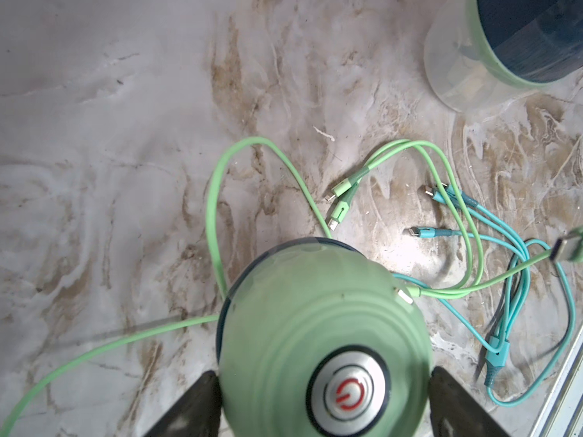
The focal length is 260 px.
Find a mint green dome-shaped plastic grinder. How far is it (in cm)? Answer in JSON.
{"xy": [326, 345], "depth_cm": 7.6}
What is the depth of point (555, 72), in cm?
15.0
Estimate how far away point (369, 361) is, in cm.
7.8
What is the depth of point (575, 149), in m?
0.250
